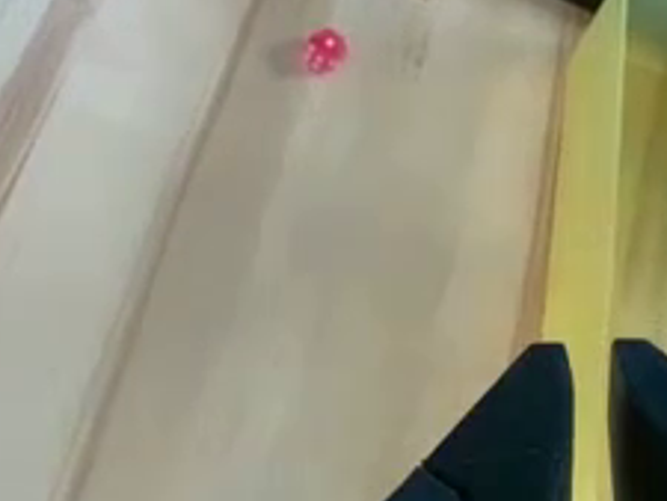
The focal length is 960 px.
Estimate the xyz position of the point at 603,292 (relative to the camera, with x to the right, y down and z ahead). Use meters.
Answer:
(0.097, 0.015, 0.338)

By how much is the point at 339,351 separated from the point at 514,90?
15.1cm

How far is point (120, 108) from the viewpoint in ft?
1.270

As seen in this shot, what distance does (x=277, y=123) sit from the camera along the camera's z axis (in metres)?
0.403

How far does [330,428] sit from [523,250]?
0.378ft

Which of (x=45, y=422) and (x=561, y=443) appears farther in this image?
(x=45, y=422)

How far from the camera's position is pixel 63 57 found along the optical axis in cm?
38.9

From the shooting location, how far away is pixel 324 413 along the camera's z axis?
1.205 feet

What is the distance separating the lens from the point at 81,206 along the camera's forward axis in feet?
1.218

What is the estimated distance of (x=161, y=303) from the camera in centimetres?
36.6

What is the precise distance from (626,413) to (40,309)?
29.2cm

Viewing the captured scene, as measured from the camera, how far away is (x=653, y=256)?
1.407 ft

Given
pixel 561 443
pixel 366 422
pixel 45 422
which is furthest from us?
pixel 366 422

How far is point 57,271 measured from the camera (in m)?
0.361

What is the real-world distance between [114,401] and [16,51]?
0.137 meters

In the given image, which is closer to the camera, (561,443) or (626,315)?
(561,443)

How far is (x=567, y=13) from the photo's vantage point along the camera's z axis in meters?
0.464

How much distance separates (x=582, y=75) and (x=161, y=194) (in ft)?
0.581

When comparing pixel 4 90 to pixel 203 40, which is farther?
pixel 203 40

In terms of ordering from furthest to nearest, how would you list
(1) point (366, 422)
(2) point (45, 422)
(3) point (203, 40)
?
(3) point (203, 40) → (1) point (366, 422) → (2) point (45, 422)

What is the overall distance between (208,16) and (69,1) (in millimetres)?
52

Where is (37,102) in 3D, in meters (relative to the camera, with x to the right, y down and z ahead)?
(-0.106, -0.055, 0.380)

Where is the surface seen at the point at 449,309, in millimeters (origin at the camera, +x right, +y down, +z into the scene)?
(48, 24, 394)
